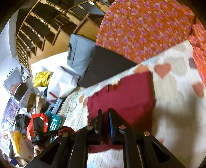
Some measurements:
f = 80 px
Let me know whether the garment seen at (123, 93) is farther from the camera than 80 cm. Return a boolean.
false
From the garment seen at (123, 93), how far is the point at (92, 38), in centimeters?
I'd say 49.0 cm.
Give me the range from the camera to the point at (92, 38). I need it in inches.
20.3 in from the camera.
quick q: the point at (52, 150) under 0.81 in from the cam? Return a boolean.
false
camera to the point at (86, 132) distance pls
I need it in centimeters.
6.8 cm or so.
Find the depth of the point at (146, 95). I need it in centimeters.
23.9 cm.
